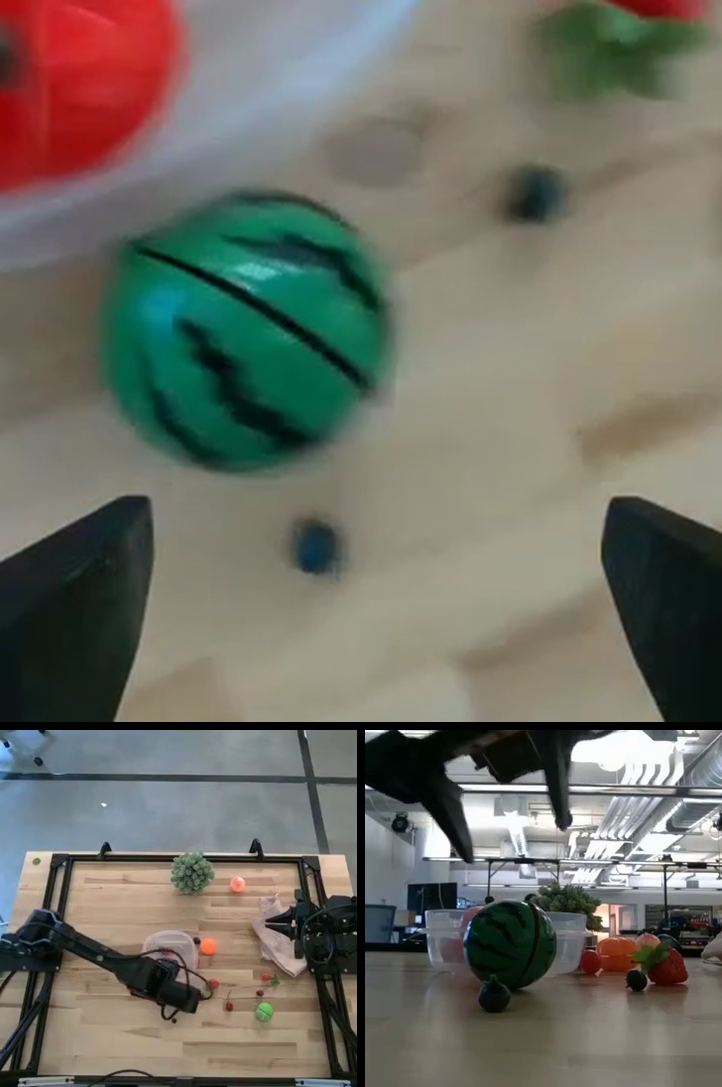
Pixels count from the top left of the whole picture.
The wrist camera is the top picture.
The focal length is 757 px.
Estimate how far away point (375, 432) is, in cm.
21.7
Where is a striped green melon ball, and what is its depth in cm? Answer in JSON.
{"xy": [248, 329], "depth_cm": 15.7}
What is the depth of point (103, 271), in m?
0.186
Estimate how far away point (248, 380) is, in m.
0.160
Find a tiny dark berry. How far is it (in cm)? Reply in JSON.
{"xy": [315, 546], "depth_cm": 21.7}
